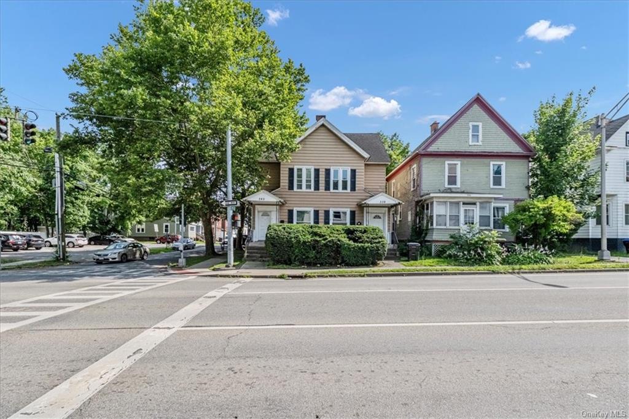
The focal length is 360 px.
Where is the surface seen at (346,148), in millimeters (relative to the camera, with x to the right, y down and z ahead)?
(2225, -4256, 25188)

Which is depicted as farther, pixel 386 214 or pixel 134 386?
pixel 386 214

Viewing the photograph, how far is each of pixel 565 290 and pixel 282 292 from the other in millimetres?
8242

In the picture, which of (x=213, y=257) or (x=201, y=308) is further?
(x=213, y=257)

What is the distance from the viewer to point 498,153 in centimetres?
2433

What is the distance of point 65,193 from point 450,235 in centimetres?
4661

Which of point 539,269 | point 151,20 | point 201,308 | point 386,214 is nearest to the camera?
point 201,308

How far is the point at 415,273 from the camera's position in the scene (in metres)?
15.5

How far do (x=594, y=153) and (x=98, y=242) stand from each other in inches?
2162

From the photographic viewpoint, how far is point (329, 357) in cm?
509

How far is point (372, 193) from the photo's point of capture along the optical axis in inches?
1022

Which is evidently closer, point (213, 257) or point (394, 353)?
point (394, 353)

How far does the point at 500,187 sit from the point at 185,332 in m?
23.8

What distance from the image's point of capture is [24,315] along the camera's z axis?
8062mm

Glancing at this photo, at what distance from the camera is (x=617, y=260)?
1784 cm

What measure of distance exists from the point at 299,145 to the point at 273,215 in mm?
5122

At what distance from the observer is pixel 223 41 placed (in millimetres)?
19906

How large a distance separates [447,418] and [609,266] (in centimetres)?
1695

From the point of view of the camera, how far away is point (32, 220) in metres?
51.3

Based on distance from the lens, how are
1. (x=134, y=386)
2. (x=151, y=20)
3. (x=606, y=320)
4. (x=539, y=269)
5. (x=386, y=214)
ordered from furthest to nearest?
(x=386, y=214) → (x=151, y=20) → (x=539, y=269) → (x=606, y=320) → (x=134, y=386)

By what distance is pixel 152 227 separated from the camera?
64875 mm

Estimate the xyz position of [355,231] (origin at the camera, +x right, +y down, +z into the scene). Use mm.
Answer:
(2193, 1186, 18938)

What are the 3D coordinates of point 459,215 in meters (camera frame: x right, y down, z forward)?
(9.44, 0.42, 23.27)
